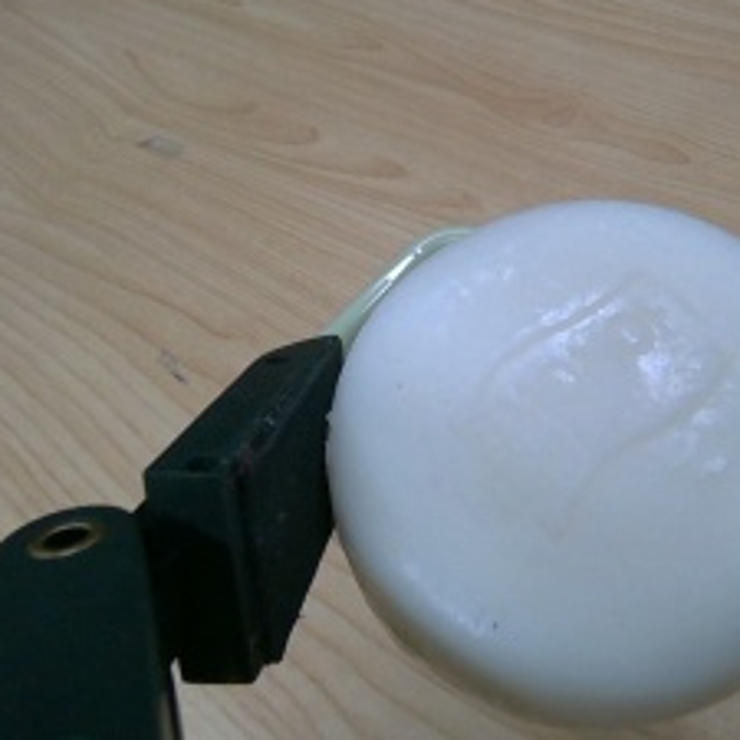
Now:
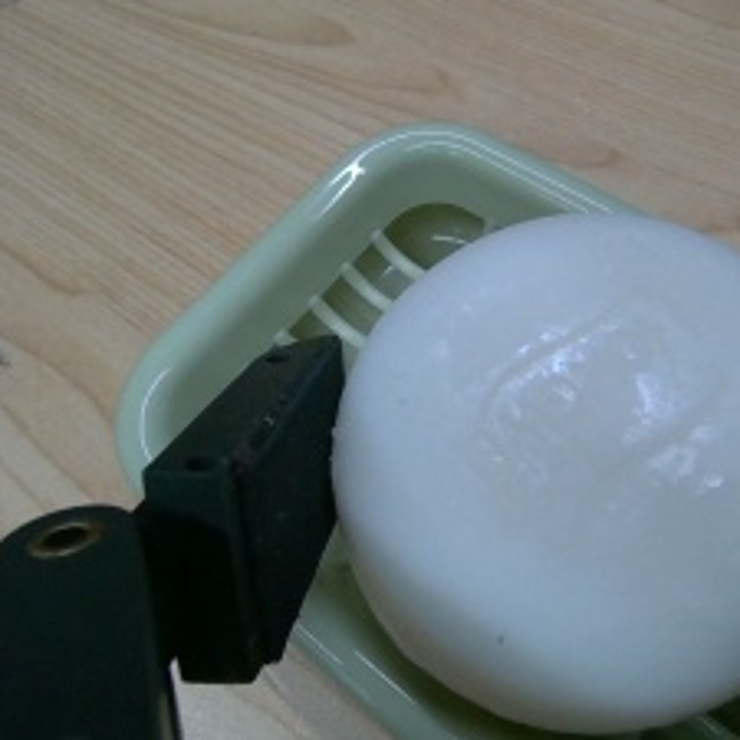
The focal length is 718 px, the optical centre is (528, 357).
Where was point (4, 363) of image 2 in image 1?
[184, 381]
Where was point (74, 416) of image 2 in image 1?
hidden
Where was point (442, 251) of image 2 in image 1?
hidden
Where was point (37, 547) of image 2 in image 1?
on the gripper
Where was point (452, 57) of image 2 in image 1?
[473, 184]
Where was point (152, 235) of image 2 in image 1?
[277, 300]
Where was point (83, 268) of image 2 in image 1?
[233, 321]
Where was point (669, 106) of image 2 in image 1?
hidden
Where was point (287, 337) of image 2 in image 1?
hidden
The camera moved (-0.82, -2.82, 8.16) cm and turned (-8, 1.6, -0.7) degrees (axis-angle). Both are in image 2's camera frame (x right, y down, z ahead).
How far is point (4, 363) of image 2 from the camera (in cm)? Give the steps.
In image 1: (184, 381)
Lens distortion: small
Without the rotation = (184, 381) rotated by (8, -1.6, 0.7) degrees = (157, 276)
Parallax in x = 157 − 4 = 153 px
Pixels from centre = 157 − 528 = -371 px
Depth = (focal length × move right − pixels from centre × move ahead) ÷ parallax = (718 × (-0.82) − (-371) × 8.16) ÷ 153 = (-588.76 − (-3027.36)) ÷ 153 = 2438.6 ÷ 153 = 15.9 cm
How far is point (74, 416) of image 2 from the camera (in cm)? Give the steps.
In image 1: hidden, so can't triangulate
Depth ≈ 14.9 cm
